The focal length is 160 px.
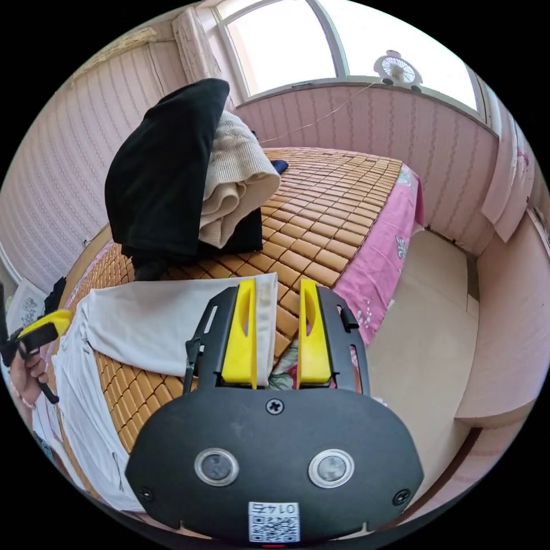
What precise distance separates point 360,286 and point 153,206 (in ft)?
0.917

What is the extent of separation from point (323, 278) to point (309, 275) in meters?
0.018

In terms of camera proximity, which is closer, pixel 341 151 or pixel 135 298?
pixel 135 298

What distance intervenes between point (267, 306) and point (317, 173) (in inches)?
15.16

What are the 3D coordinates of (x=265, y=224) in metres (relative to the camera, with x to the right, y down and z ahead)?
(-0.019, -0.097, 0.263)

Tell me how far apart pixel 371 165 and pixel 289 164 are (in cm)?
26.0

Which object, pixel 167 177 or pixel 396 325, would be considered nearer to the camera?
pixel 167 177

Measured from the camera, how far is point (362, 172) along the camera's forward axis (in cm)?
32.9

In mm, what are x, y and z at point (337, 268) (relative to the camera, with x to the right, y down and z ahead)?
(73, -16, 186)

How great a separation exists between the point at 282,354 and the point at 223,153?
10.19 inches

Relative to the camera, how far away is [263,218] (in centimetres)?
27.5

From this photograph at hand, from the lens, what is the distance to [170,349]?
158 millimetres

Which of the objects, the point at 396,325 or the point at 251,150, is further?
the point at 396,325

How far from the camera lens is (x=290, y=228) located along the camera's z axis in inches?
9.62

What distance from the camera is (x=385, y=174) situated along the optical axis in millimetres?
311

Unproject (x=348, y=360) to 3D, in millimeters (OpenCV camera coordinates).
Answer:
(32, 35, 62)

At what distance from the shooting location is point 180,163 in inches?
6.02

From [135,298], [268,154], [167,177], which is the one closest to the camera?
[167,177]

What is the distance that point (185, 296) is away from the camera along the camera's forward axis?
0.199m

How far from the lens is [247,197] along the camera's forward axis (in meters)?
0.196

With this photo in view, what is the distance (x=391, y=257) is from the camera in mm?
199

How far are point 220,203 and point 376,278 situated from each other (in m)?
0.217

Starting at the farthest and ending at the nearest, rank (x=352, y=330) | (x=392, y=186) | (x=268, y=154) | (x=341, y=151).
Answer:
1. (x=268, y=154)
2. (x=341, y=151)
3. (x=392, y=186)
4. (x=352, y=330)
